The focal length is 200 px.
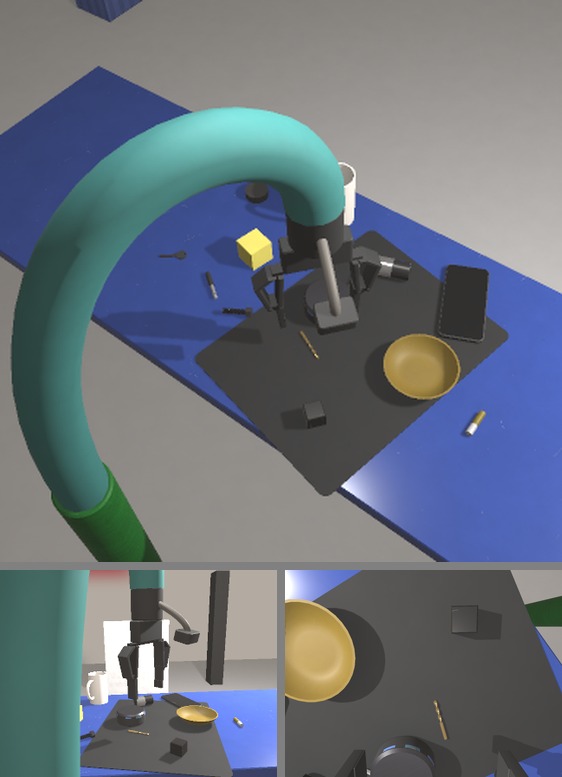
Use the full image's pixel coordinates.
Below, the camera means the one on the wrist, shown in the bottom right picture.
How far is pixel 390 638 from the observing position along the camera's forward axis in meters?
0.244

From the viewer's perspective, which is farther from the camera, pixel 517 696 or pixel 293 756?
pixel 293 756

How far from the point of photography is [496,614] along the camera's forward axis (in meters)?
0.230

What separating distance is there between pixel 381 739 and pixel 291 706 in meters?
0.129

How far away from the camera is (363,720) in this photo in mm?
273

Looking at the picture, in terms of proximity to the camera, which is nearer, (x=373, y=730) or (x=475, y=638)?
(x=475, y=638)

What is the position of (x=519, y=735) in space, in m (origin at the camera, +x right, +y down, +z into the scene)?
(0.133, 0.086, 0.266)

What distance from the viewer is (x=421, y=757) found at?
0.243 metres

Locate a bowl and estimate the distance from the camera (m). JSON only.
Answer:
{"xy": [302, 650], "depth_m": 0.249}

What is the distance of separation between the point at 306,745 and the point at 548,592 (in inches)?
40.40

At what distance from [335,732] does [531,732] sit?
272 mm

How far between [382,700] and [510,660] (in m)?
0.173

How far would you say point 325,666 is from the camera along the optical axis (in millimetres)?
253

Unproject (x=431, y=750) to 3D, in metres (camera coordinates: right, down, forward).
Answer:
(0.012, 0.108, 0.274)

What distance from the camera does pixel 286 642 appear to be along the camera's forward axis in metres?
0.247

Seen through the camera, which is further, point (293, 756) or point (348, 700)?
point (293, 756)

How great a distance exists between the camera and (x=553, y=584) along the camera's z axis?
2.744 feet

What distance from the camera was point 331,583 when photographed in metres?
0.234
